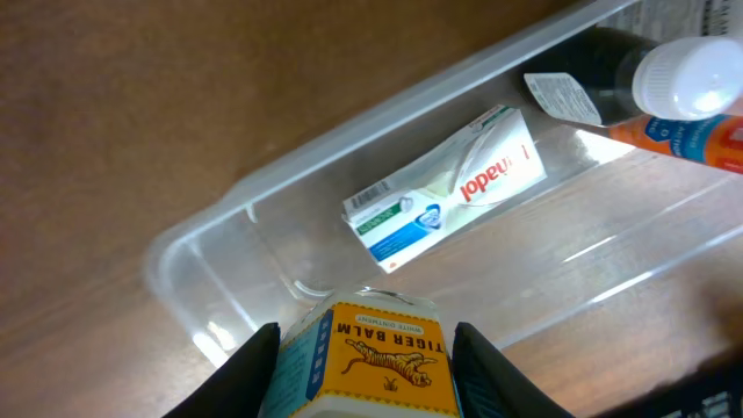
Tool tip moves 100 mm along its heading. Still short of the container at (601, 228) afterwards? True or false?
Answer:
True.
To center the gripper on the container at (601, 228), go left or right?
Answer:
I'd say right.
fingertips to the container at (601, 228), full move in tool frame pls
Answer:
Move the gripper 179 mm to the right, 69 mm down and 186 mm forward.
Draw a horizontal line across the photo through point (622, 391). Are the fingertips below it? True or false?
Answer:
False.
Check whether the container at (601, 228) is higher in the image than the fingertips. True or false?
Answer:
True.
